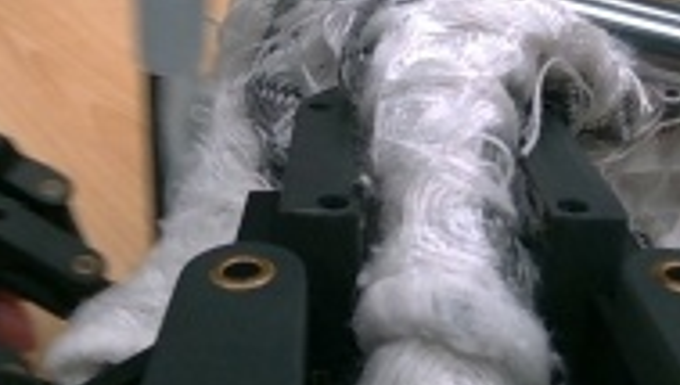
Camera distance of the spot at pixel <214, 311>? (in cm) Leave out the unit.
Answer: 6.8
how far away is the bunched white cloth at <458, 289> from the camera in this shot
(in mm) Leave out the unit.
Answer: 76
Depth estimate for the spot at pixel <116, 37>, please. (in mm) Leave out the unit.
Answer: 434
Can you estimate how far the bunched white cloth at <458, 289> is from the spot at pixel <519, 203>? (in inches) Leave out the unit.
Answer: 0.6
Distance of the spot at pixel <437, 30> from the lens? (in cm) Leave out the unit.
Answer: 9.3
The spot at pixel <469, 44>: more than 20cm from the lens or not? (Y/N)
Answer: N.
